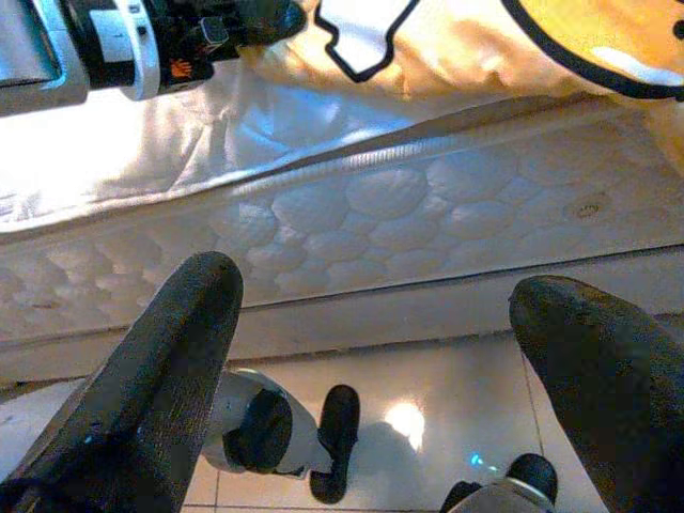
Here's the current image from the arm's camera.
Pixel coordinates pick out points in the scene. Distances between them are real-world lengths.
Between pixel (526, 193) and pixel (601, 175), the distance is 54 mm.
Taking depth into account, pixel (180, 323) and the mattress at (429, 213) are 326 mm apart.
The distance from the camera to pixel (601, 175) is 331 mm.
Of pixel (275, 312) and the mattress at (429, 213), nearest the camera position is the mattress at (429, 213).
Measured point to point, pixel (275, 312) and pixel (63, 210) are 292 mm apart.
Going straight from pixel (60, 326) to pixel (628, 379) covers 728 mm.
